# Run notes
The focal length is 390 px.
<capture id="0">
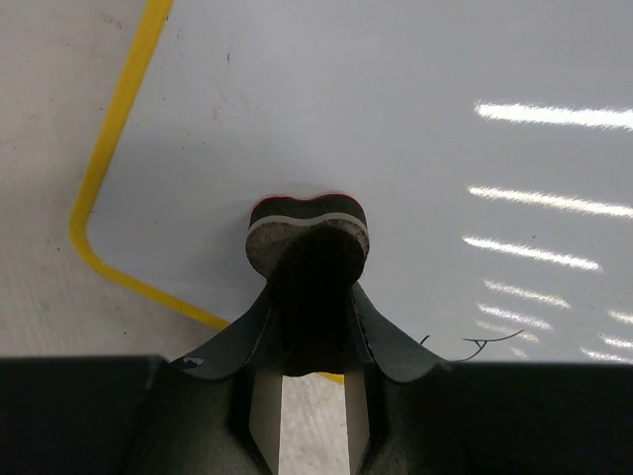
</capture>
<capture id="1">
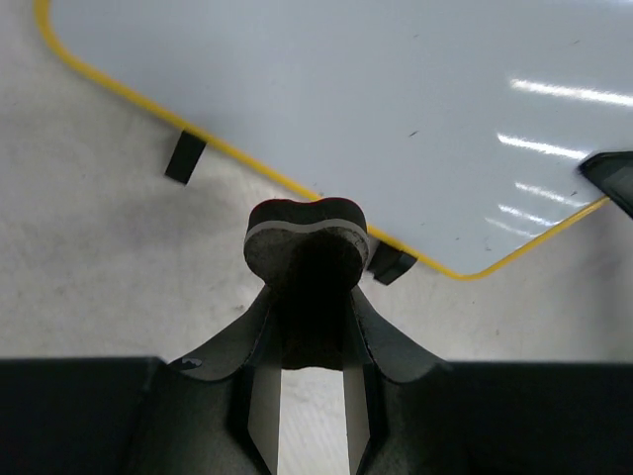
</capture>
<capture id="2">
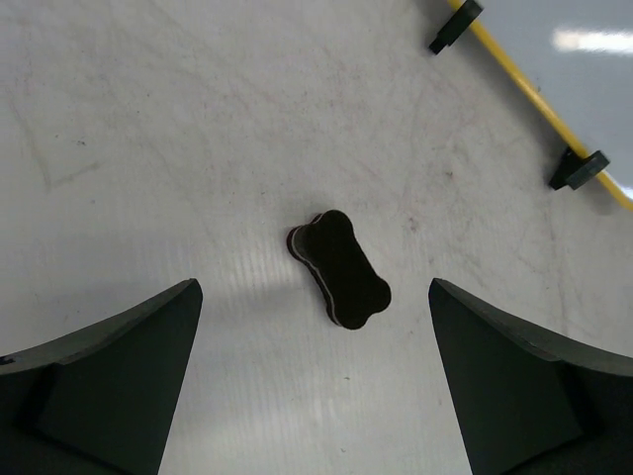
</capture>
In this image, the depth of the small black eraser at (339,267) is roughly 230 mm.
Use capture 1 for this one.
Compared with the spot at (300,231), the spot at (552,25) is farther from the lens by 53 mm.
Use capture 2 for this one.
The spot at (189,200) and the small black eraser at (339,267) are 97 mm apart.
